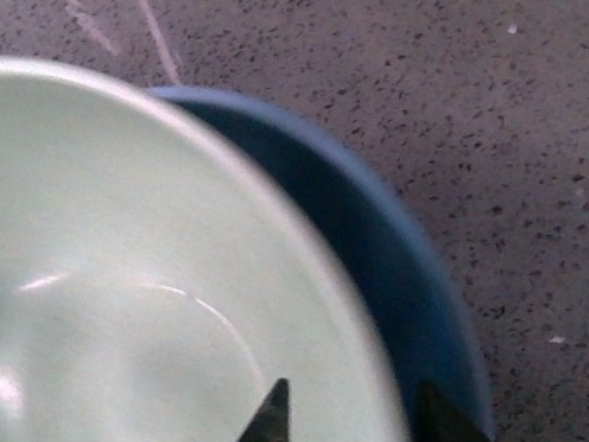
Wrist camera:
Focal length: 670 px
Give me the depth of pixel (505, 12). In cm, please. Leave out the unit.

21.5

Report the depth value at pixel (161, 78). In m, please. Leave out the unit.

0.232

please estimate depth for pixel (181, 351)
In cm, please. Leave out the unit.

15.5

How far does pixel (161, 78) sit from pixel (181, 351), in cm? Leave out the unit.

11.2

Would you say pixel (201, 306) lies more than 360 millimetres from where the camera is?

Nope.

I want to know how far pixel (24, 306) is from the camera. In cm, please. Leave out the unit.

15.7

